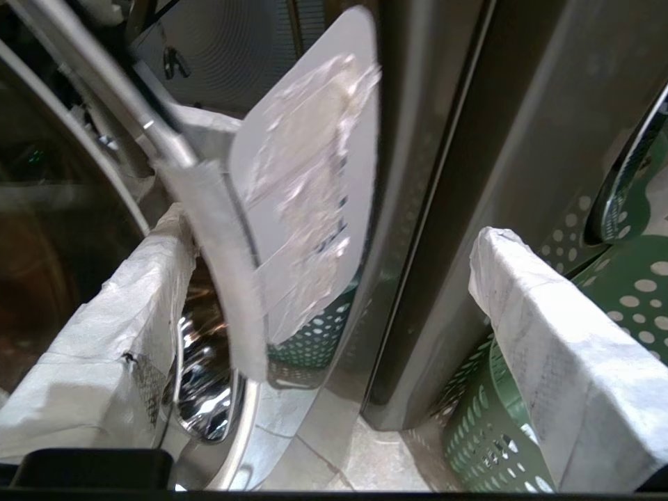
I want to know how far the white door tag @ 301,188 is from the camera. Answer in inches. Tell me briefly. The white door tag @ 301,188 sits 4.4 in from the camera.
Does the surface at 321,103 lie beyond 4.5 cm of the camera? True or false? True.
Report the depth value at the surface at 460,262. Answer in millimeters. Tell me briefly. The z-distance from the camera to the surface at 460,262 is 321 mm.
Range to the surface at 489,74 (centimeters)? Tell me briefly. Relative to the camera, the surface at 489,74 sits at a depth of 21.0 cm.
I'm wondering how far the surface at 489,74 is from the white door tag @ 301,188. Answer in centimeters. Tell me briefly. The 3D distance between the white door tag @ 301,188 and the surface at 489,74 comes to 13.9 cm.
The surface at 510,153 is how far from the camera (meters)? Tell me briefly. The surface at 510,153 lies at roughly 0.251 m from the camera.
